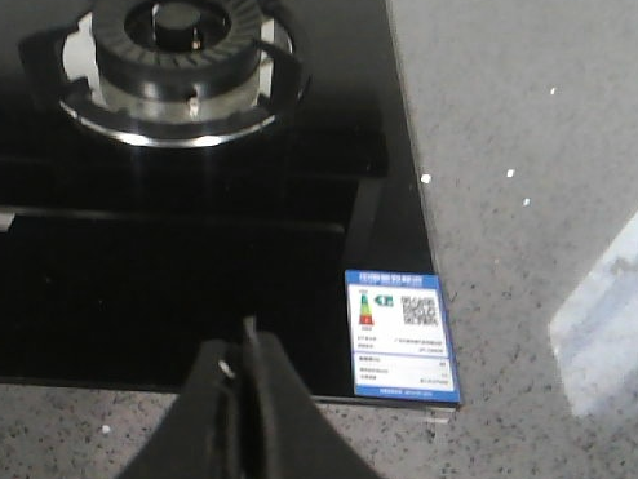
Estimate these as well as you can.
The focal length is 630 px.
Input: Determine the physical width of the blue-and-white energy label at 401,335.
Output: 46 mm.
Input: What distance separates the blue-and-white energy label at 401,335 from the camera?
Output: 298 mm.
